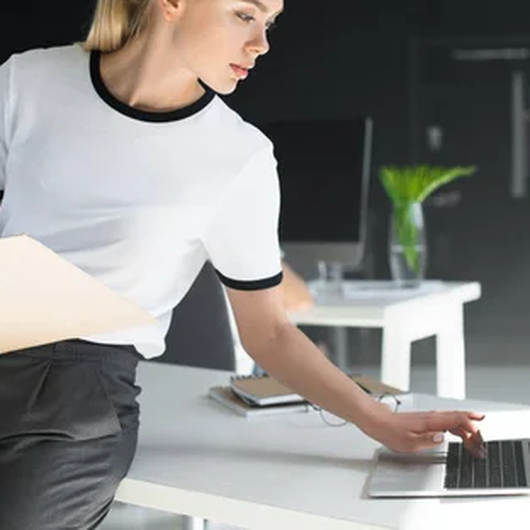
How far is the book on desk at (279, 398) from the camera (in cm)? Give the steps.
Edges: (208, 395), (406, 395)
True span: about 30.0 cm
Apparent span = 406 - 208 = 198 px
Focal length: about 1260 px
Distance = focal length * true span / apparent span = 1260 * 30.0 / 198 = 190.9 cm
